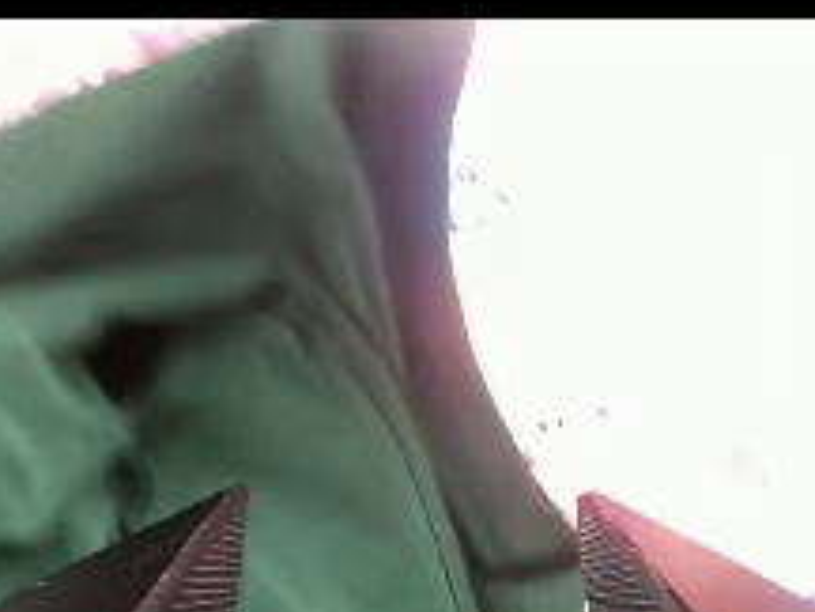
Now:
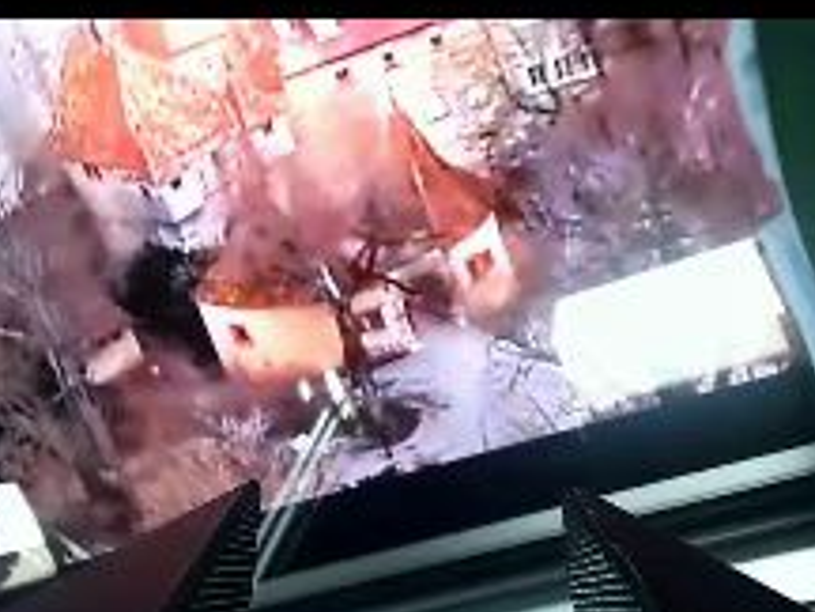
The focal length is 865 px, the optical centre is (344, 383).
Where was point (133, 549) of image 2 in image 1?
on the gripper
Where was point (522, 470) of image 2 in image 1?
out of view
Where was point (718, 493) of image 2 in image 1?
out of view
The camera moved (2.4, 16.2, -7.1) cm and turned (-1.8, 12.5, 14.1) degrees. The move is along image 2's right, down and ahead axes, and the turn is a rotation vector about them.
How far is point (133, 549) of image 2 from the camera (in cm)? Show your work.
In image 1: it moves with the camera, so can't triangulate
Depth ≈ 13.0 cm
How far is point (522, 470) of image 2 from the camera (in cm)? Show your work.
In image 1: out of view, so can't triangulate
Depth ≈ 38.9 cm
